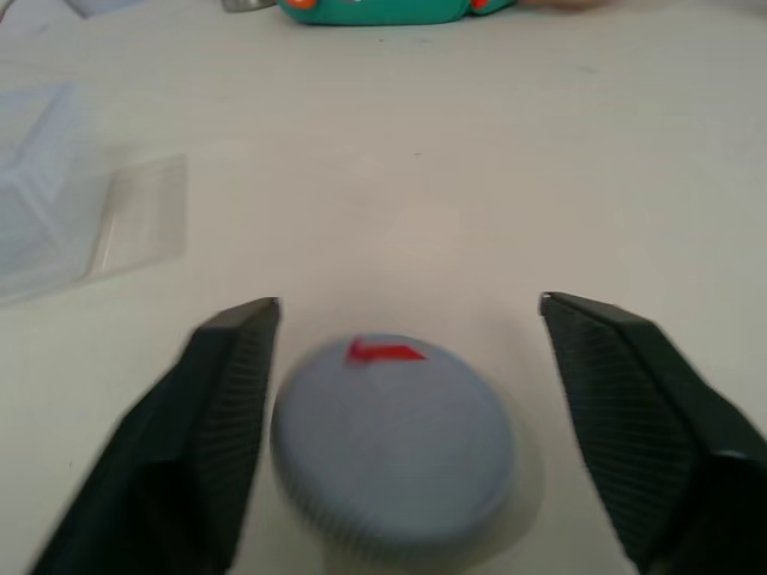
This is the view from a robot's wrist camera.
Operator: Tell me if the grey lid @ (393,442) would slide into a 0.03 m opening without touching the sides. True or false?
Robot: false
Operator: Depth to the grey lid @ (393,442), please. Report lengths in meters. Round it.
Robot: around 0.08 m
